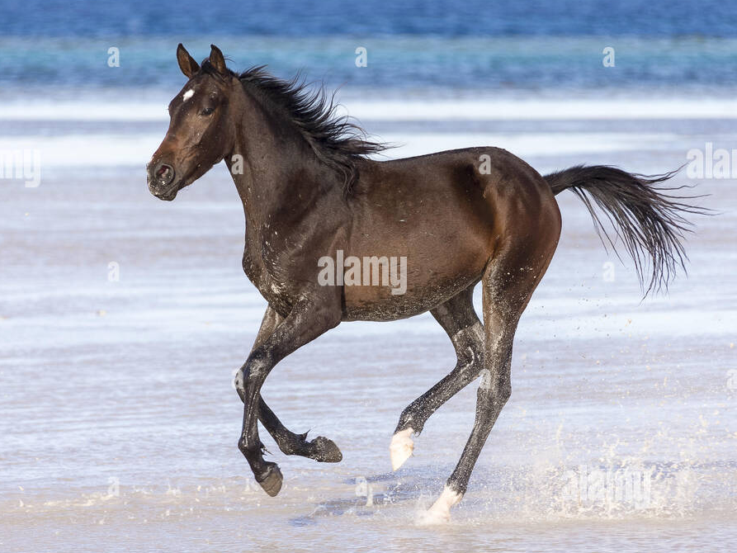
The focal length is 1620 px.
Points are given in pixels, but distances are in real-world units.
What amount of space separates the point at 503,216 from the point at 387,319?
680 mm

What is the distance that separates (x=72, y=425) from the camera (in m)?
7.84

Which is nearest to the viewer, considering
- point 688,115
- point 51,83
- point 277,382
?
point 277,382

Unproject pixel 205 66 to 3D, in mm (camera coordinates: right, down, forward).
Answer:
(-662, -850, 6560)

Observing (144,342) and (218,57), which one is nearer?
(218,57)

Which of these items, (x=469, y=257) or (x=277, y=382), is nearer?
(x=469, y=257)

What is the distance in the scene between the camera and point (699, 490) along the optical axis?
22.5 feet

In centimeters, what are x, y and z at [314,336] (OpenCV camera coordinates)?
(-22, 25, 671)

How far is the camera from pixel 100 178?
17359mm

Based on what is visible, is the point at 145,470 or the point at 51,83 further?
the point at 51,83

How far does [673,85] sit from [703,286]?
2424 cm

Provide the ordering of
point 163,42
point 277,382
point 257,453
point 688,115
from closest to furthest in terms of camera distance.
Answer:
point 257,453
point 277,382
point 688,115
point 163,42

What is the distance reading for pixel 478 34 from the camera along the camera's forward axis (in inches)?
2556

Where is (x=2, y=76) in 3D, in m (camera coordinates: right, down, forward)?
(-8.45, -4.61, 37.33)

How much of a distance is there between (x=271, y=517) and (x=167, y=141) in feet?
5.12

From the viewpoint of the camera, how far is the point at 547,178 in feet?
25.1

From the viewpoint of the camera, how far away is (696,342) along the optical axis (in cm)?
977

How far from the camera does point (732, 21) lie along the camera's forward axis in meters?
77.0

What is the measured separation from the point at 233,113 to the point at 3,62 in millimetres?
37923

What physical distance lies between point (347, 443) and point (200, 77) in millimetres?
1986

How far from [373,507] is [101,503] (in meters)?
1.11

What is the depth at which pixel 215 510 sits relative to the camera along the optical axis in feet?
21.5

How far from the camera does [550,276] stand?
1201 cm
